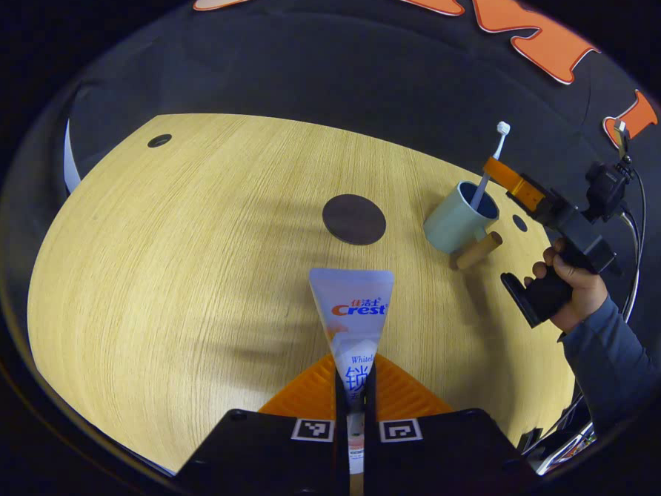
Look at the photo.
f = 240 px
<question>Of the two, the round dark coaster near <354, 219> and the wooden desktop near <190, 265>, which one is farther back?</question>
<answer>The round dark coaster.</answer>
<question>Can you measure the wooden desktop near <190, 265> to the white toothpaste tube near <353, 309>?</question>
<answer>23.5 centimeters.</answer>
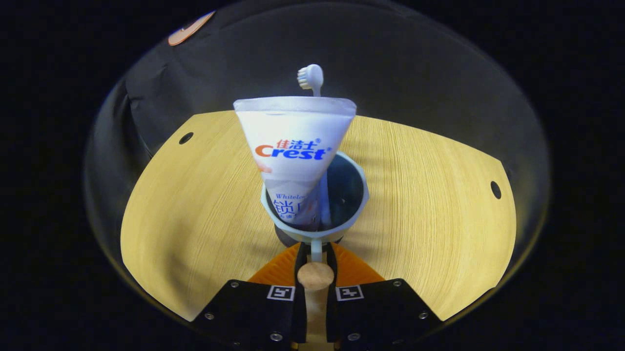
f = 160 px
<question>Of the two, point <250, 247> and the top-heavy toothpaste near <293, 146>, which one is farther back?</question>
<answer>Point <250, 247>.</answer>
<question>Can you measure the top-heavy toothpaste near <293, 146> to point <394, 75>?</question>
<answer>24.8 centimeters.</answer>
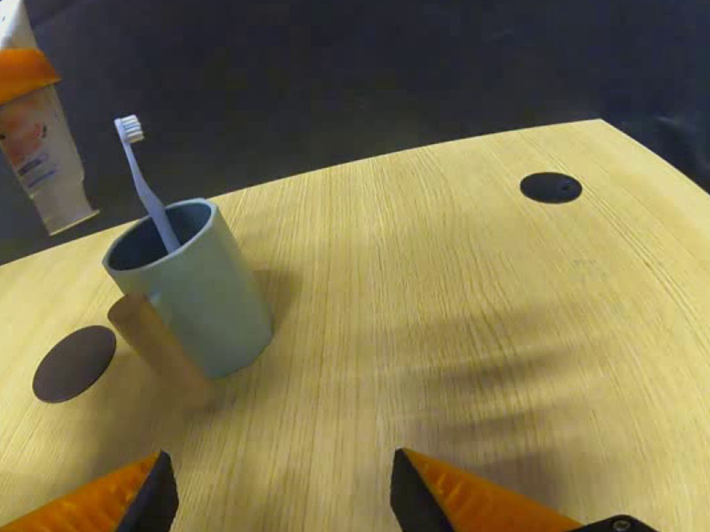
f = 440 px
<question>Of the two, the small tan cylinder near <156, 348> and the cup near <195, 286>, which one is farther back?</question>
<answer>The cup.</answer>
<question>Can you measure the small tan cylinder near <156, 348> to the round dark coaster near <74, 364>?</question>
<answer>18.3 centimeters.</answer>
